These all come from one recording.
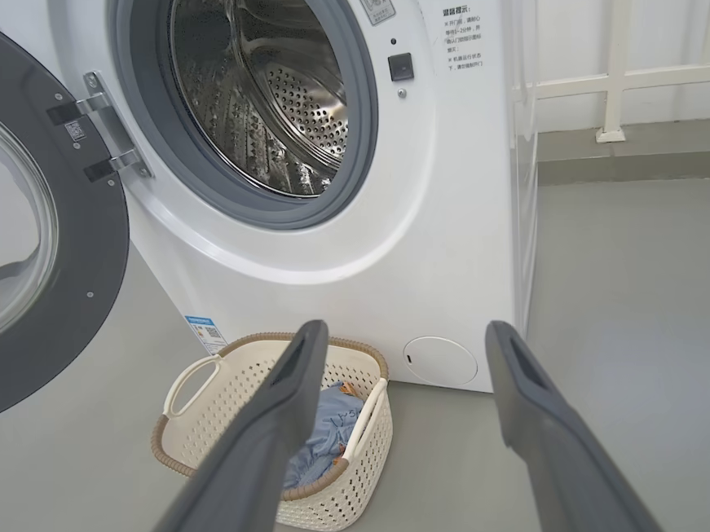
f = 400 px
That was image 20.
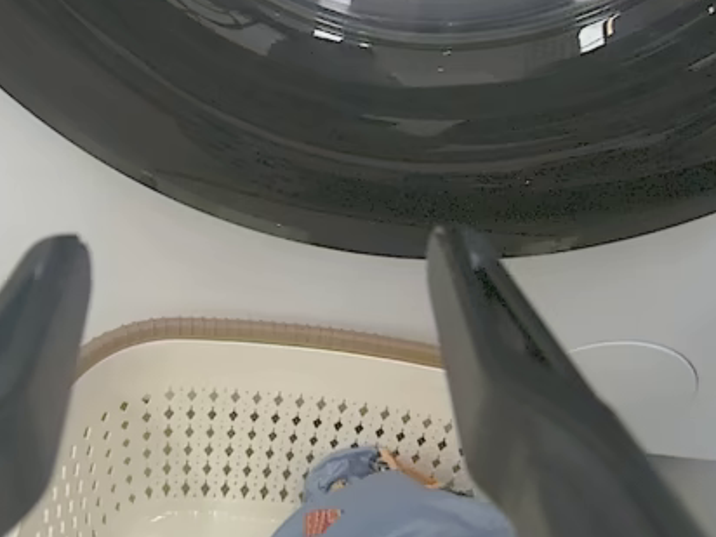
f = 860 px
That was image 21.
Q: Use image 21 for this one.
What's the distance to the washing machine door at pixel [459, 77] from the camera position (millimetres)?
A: 375 mm
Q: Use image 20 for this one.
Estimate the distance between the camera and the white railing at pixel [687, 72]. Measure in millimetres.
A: 882 mm
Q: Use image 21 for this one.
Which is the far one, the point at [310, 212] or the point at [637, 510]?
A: the point at [310, 212]
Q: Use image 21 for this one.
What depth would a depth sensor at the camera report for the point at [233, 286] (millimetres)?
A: 494 mm
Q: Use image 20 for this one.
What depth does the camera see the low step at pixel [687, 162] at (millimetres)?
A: 913 mm
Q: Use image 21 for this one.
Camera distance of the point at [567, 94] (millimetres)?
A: 373 mm
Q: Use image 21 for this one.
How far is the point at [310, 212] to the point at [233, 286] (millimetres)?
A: 108 mm
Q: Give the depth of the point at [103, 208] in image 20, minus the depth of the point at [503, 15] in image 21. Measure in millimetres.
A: 146 mm
